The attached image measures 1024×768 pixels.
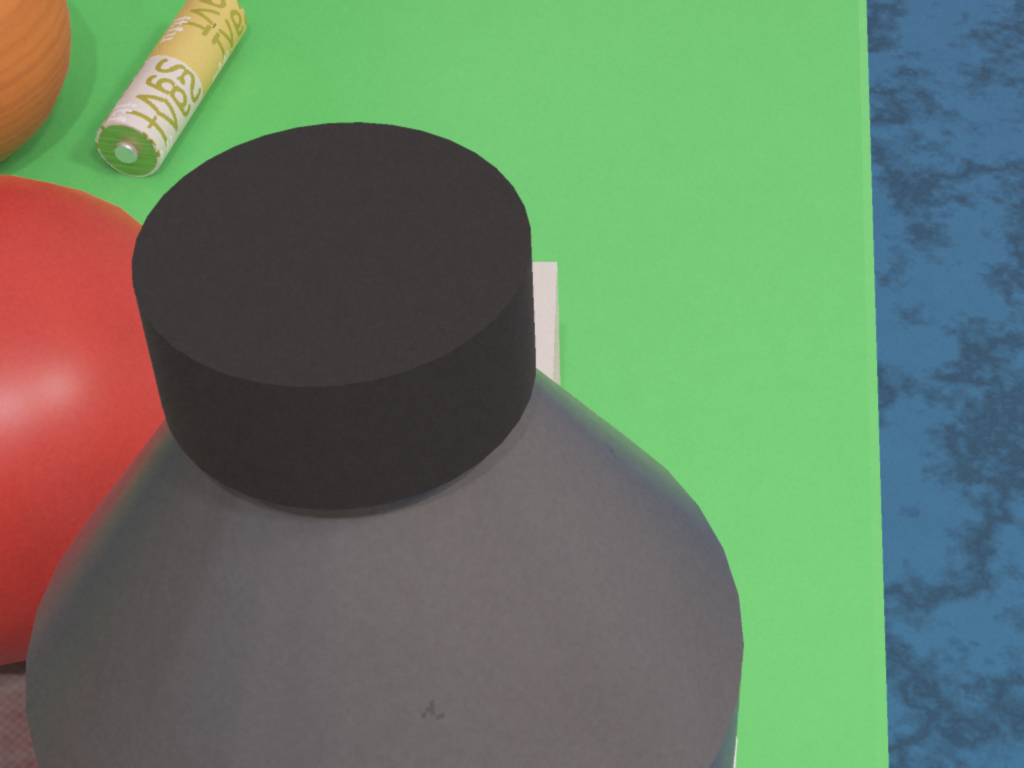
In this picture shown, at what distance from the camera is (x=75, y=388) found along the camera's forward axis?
0.874 feet

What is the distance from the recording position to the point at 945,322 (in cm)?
148.1

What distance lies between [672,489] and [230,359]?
0.058m

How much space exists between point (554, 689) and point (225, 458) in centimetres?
3.3

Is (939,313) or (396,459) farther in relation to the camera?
(939,313)

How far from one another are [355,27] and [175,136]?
0.058 metres

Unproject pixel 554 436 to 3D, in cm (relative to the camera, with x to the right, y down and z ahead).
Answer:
(0.4, 0.4, 15.8)

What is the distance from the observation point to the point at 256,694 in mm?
150

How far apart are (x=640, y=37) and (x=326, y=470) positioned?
302mm

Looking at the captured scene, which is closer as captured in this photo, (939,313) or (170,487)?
(170,487)

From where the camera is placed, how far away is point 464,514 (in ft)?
0.486

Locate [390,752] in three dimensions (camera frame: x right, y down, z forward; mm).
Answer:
(-10, 29, 150)

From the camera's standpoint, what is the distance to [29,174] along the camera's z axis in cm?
39.9

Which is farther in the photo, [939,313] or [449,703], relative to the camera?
[939,313]

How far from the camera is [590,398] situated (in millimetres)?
347

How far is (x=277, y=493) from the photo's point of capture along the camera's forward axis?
141 millimetres

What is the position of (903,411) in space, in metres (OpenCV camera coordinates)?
(0.290, 0.020, 1.416)

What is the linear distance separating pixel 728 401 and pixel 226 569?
206 mm

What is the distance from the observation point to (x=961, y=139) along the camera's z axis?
5.379 ft

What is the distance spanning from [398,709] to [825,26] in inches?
12.07

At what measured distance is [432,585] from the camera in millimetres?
148
